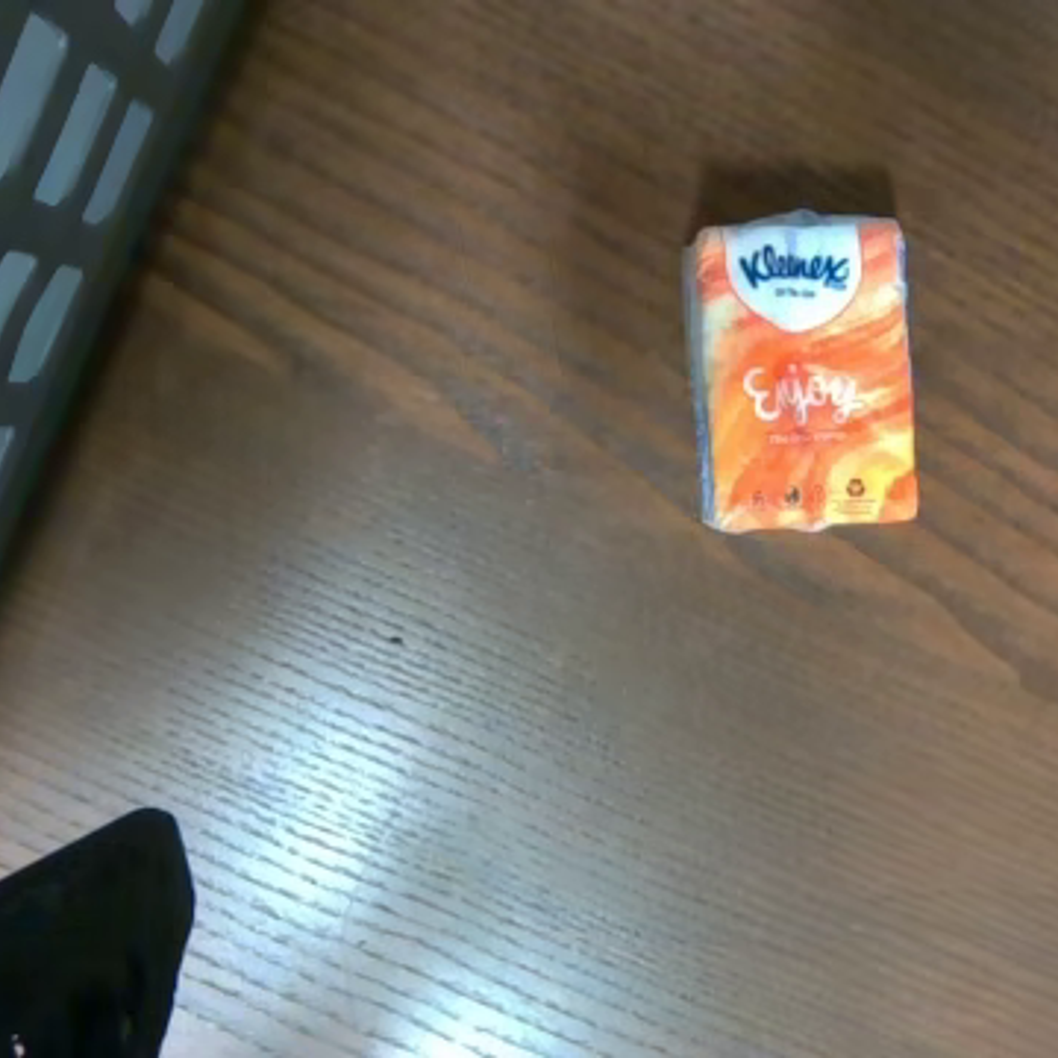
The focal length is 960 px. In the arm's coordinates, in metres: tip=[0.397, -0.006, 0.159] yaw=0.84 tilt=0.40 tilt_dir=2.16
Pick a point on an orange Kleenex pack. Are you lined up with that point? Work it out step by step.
Orange Kleenex pack: at (797, 277)
Spot straight below the gripper: (581, 613)
Gap right in the image: about 0.050 m
Gap up in the image: about 0.085 m
Image right, in the arm's axes = (cos(yaw), sin(yaw)) = (cos(0.84), sin(0.84)) = (0.667, 0.745)
Image up, in the arm's axes = (-sin(yaw), cos(yaw)) = (-0.745, 0.667)
Move = gap right * image right + gap up * image up = 0.050 * (0.667, 0.745) + 0.085 * (-0.745, 0.667) = (-0.030, 0.094) m
Goal = tip + move = (0.397, -0.006) + (-0.030, 0.094) = (0.367, 0.088) m
Distance to move = sqrt((-0.030)^2 + 0.094^2) = 0.099 m
Lined up (within 0.02 m)? 0.099 >= 0.02, so no
